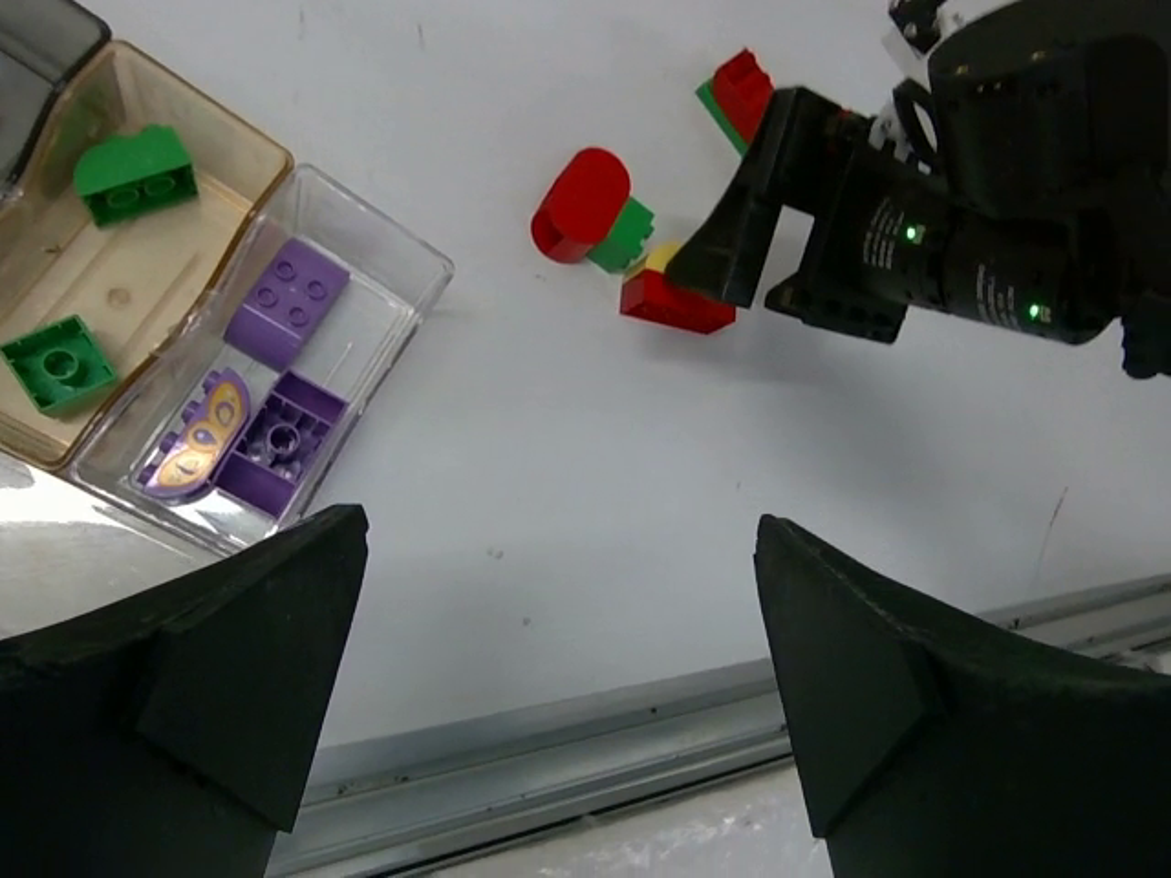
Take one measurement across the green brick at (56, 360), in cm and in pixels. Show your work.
True span ≈ 3.4 cm
Endpoints: (37, 330), (82, 403)
Apparent span = sqrt((82 - 37)^2 + (403 - 330)^2) = 86 px
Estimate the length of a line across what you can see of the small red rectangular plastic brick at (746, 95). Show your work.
True span ≈ 3.7 cm
Endpoints: (723, 111), (770, 80)
Apparent span = sqrt((770 - 723)^2 + (111 - 80)^2) = 56 px
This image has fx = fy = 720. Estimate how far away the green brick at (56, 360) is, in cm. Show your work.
Distance = focal length * true span / apparent span = 720 * 3.4 / 86 = 28.5 cm
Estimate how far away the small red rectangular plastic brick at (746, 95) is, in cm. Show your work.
Distance = focal length * true span / apparent span = 720 * 3.7 / 56 = 47.6 cm
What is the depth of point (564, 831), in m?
0.385
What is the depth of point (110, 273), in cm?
32.7
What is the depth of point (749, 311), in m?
0.478
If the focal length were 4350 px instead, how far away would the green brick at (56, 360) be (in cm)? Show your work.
Distance = focal length * true span / apparent span = 4350 * 3.4 / 86 = 172.0 cm
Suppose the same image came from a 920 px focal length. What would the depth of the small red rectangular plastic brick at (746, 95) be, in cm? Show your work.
Distance = focal length * true span / apparent span = 920 * 3.7 / 56 = 60.8 cm
